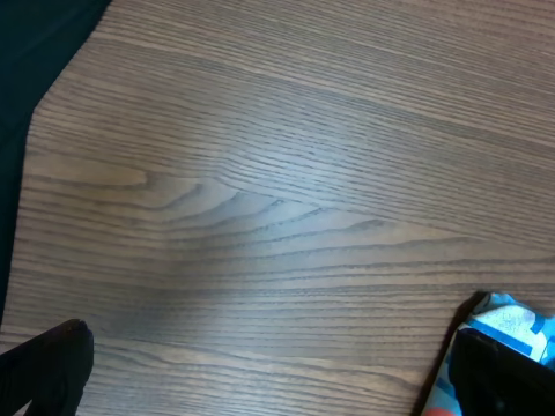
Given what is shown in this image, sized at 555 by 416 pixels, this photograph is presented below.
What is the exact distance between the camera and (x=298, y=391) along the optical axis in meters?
0.30

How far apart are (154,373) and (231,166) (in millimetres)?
163

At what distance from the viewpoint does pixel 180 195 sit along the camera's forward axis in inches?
10.79

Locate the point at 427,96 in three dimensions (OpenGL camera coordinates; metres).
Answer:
(0.123, 0.092, -0.309)

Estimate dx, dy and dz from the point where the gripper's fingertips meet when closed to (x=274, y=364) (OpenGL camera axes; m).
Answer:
(-0.001, -0.088, -0.197)

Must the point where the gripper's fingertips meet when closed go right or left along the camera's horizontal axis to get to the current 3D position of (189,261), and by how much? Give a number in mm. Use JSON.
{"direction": "left", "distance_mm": 63}

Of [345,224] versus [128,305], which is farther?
[345,224]

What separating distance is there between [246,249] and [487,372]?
215mm

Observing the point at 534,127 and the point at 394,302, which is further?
the point at 534,127

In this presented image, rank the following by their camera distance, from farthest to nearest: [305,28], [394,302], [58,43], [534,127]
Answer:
[534,127] → [394,302] → [305,28] → [58,43]

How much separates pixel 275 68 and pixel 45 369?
254 mm

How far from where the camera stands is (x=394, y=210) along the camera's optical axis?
1.007ft

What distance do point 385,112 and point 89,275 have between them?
0.839ft

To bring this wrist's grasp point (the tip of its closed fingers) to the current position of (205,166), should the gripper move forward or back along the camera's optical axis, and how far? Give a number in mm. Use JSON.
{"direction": "forward", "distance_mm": 181}

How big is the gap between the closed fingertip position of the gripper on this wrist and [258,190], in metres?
0.20

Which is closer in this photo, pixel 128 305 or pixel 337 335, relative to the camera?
pixel 128 305

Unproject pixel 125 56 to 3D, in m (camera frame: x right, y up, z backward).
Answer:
(-0.107, 0.108, -0.263)

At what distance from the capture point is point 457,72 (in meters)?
0.31

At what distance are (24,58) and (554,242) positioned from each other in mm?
448

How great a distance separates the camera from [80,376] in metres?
0.09

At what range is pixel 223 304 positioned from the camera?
283mm

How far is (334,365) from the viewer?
0.30m

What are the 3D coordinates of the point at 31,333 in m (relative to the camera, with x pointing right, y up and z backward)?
(-0.171, -0.087, -0.257)

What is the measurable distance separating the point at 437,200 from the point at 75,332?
0.29m

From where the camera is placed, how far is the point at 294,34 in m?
0.29

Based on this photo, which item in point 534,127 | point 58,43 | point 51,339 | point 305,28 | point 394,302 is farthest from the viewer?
point 534,127

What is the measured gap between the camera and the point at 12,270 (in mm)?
254
